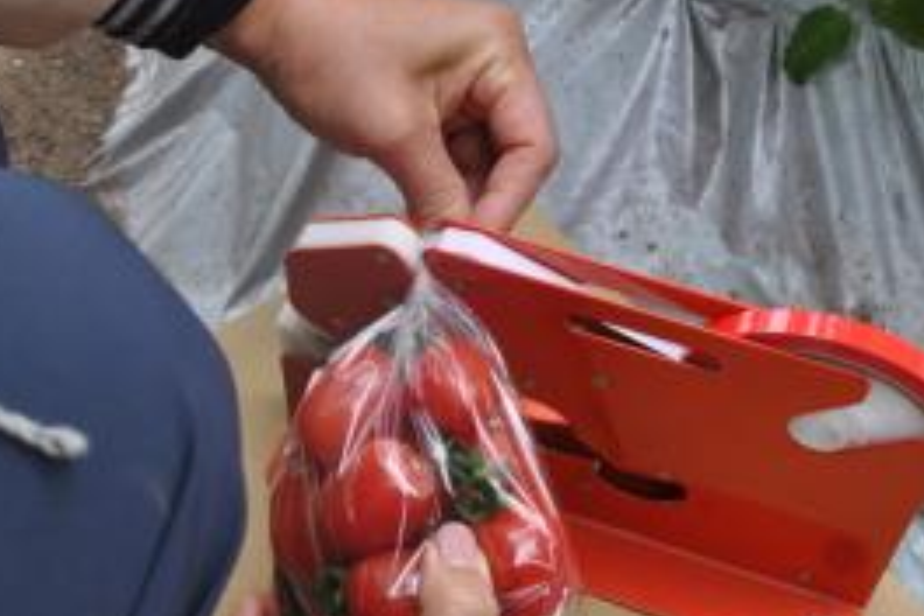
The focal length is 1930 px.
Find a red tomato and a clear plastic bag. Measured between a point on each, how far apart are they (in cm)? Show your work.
Red tomato: at (344, 404), depth ≈ 72.6 cm
Clear plastic bag: at (400, 488), depth ≈ 69.8 cm
Difference across the image ≈ 3.5 cm
Depth difference = 72.6 − 69.8 = 2.8 cm
Distance = √(difference across the image² + depth difference²) = √(3.5² + 2.8²) = 4.5 cm
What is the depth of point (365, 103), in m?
0.776
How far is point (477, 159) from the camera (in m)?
0.825
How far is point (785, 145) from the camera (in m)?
1.076
